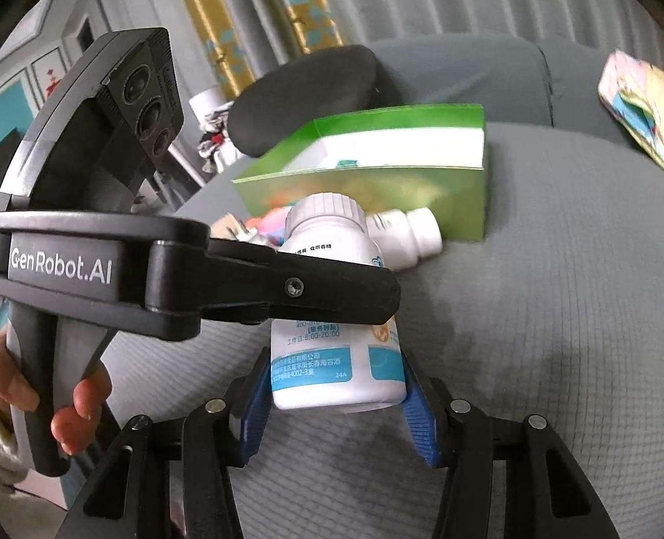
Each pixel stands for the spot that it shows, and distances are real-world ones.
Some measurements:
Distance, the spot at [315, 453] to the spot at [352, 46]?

About 69.4 cm apart.

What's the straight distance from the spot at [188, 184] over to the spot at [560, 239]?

Roughly 154.3 cm.

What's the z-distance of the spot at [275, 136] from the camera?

Depth: 51.9 cm.

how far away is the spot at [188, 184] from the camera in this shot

129.2 cm, roughly.

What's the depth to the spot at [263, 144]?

Close to 54.1 cm.

